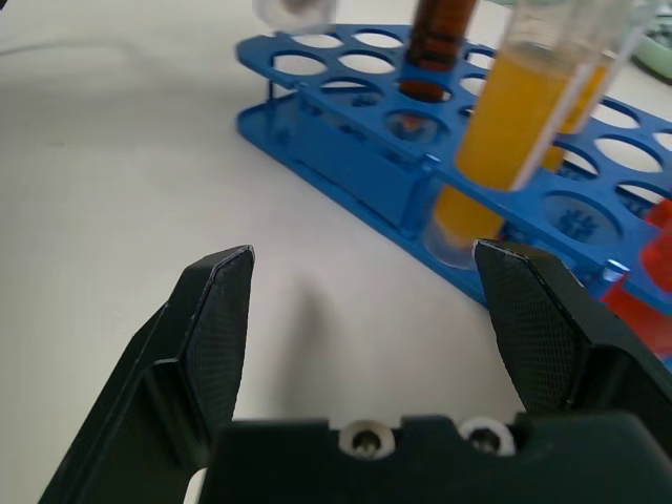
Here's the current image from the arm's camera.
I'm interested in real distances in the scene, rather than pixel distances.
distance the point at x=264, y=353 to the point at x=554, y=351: 3.5 inches
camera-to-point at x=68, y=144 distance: 7.5 inches
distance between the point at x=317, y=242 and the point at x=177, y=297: 4.0 inches
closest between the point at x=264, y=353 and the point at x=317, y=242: the point at x=264, y=353
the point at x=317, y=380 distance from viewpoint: 5.1 inches
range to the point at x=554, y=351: 2.7 inches
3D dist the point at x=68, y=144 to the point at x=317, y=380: 6.3 inches
